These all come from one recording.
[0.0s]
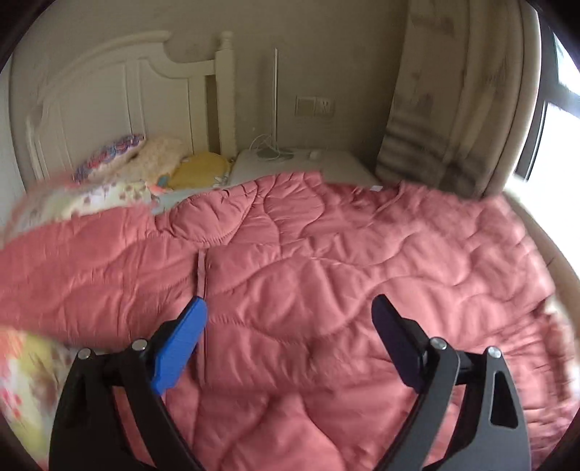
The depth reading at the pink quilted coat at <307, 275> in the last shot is 20.6 centimeters.
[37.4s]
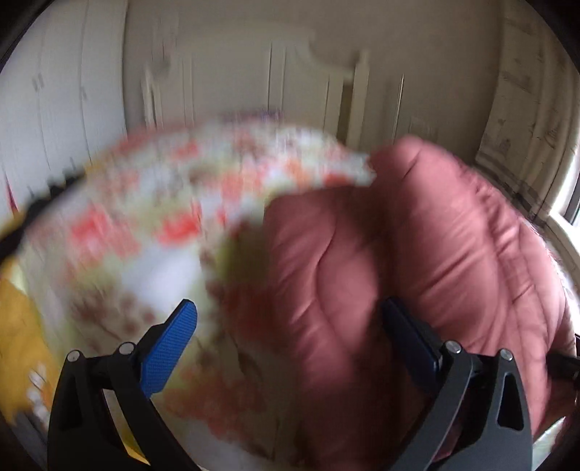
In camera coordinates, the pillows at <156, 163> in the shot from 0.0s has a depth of 72.4 centimeters.
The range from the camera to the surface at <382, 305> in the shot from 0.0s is 9.9 centimeters.
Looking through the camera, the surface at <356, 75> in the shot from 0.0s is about 81.5 centimeters away.
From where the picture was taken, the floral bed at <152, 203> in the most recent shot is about 24.1 centimeters away.
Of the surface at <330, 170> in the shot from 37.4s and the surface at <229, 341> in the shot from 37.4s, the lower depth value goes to the surface at <229, 341> in the shot from 37.4s.
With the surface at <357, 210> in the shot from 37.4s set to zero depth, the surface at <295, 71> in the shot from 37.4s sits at 84.8 centimeters.
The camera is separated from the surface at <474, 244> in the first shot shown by 24.7 centimeters.
